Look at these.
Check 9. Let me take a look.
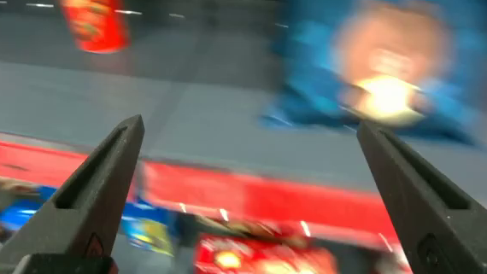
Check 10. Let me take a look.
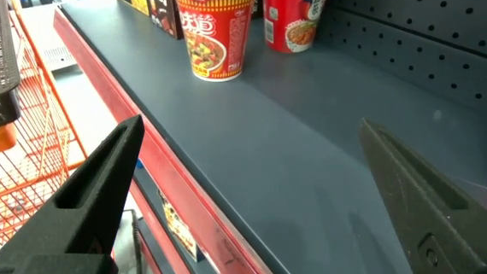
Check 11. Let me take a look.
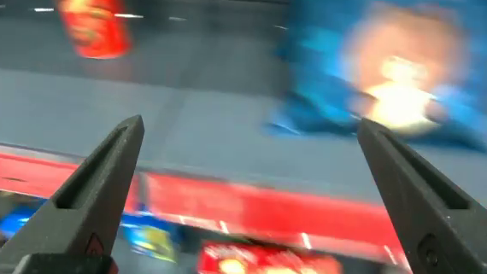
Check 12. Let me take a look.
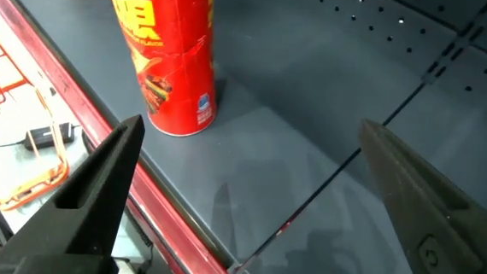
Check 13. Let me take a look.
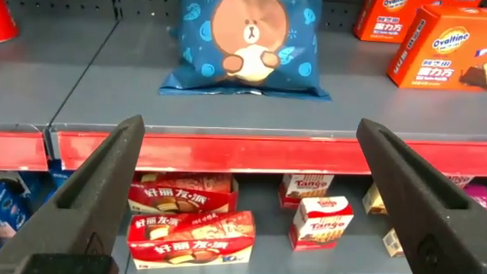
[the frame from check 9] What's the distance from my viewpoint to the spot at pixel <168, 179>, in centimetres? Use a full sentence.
Seen from the camera, the spot at pixel <168, 179> lies at a depth of 26.8 cm.

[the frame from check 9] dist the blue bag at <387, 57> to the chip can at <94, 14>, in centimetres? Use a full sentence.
The Euclidean distance from the blue bag at <387, 57> to the chip can at <94, 14> measures 36.2 cm.

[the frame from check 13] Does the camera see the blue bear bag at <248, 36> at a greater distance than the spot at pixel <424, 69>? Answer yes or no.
No.

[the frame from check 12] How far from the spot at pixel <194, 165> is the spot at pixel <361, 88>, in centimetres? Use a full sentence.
The vector from the spot at pixel <361, 88> to the spot at pixel <194, 165> has a length of 21.0 cm.

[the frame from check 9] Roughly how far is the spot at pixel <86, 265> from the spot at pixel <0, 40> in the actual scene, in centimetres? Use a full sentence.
The Euclidean distance from the spot at pixel <86, 265> to the spot at pixel <0, 40> measures 53.5 cm.

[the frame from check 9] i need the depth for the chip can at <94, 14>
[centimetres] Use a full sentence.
Looking through the camera, the chip can at <94, 14> is about 36.4 cm away.

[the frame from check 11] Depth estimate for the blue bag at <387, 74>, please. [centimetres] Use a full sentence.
The blue bag at <387, 74> has a depth from the camera of 26.0 cm.

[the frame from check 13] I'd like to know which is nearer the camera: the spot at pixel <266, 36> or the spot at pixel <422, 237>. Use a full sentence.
Between the spot at pixel <266, 36> and the spot at pixel <422, 237>, the lens is nearest to the spot at pixel <422, 237>.

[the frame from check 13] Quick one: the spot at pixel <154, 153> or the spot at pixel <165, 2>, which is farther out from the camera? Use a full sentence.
Out of the spot at pixel <165, 2> and the spot at pixel <154, 153>, the one further from the camera is the spot at pixel <165, 2>.

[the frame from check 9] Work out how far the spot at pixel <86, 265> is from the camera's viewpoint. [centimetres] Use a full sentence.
Seen from the camera, the spot at pixel <86, 265> lies at a depth of 6.0 cm.

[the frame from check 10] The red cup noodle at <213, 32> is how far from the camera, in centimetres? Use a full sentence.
The camera is separated from the red cup noodle at <213, 32> by 31.5 cm.

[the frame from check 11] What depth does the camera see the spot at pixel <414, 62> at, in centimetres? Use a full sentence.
From the lens, the spot at pixel <414, 62> is about 26.0 cm away.

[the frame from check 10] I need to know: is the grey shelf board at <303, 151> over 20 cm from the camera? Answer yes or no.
Yes.

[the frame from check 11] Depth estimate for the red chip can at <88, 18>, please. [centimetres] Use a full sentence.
Measured from the camera, the red chip can at <88, 18> is 35.3 cm away.

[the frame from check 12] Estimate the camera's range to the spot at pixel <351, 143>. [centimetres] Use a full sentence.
Along the camera's viewing axis, the spot at pixel <351, 143> is 28.0 cm out.

